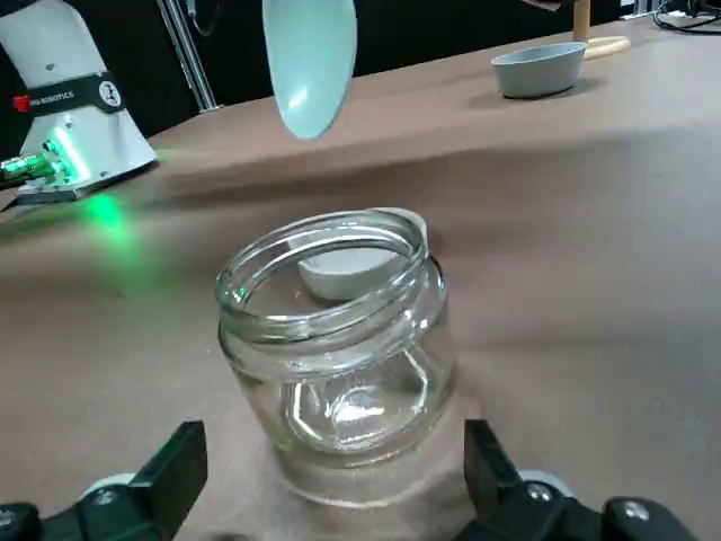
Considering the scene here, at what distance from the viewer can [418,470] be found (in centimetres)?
15.3

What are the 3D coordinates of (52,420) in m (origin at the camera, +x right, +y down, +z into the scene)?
(-0.157, 0.075, 0.219)

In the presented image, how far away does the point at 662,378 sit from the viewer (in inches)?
6.39

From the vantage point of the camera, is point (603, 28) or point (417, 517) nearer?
point (417, 517)

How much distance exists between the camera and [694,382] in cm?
15.8

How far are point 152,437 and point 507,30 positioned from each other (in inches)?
47.46

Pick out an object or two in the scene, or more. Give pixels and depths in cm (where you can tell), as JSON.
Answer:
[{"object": "green spoon", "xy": [309, 62], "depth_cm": 36.2}, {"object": "glass jar", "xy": [343, 360]}]

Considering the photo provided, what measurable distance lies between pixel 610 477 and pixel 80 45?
78.4 centimetres

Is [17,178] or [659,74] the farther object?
[17,178]

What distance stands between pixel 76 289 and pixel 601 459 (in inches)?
15.20

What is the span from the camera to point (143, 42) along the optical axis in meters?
1.140

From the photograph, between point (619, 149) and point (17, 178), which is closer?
point (619, 149)

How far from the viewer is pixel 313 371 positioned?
0.517 ft

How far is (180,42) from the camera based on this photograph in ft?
4.092

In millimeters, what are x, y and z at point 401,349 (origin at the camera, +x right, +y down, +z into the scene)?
(15, 29, 164)

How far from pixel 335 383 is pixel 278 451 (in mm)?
37

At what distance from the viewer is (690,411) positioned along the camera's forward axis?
0.149m

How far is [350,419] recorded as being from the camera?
0.539 feet
